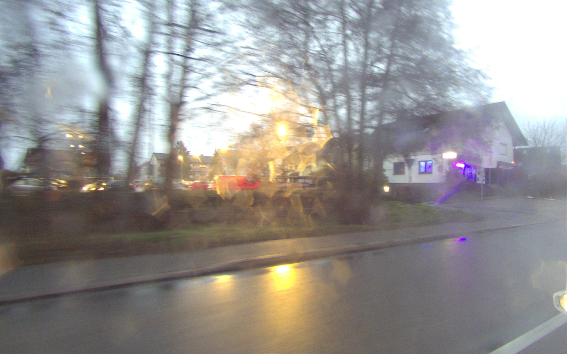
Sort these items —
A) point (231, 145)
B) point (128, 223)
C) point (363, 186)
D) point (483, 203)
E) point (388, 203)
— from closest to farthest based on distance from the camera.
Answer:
point (128, 223) < point (363, 186) < point (231, 145) < point (388, 203) < point (483, 203)

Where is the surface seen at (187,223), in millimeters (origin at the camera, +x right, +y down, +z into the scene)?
(-4124, 1789, 12153)

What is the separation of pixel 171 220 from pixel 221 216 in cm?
460

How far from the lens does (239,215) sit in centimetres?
1355

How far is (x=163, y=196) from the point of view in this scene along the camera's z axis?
8686 millimetres

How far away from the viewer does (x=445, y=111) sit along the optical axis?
8.73 m

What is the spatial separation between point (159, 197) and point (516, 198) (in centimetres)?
3210

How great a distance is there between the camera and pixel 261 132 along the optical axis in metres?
16.1

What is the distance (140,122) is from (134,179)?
1528mm

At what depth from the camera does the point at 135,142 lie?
315 inches

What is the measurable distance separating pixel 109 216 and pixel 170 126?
3.03 m

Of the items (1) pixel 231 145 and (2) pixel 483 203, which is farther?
(2) pixel 483 203

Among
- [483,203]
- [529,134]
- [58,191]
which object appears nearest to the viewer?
[58,191]

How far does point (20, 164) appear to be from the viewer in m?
12.4

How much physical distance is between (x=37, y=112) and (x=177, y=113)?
3.54 m

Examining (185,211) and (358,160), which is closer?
(185,211)

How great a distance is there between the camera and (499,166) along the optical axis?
37.1 m

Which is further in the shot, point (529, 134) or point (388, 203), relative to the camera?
point (529, 134)

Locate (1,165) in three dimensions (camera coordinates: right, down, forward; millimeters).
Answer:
(-7278, -330, 7438)

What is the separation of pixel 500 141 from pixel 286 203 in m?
36.0

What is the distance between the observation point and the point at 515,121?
37244mm

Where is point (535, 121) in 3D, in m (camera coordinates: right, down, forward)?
(36.70, -8.11, 42.69)

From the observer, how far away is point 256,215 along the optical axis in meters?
13.8
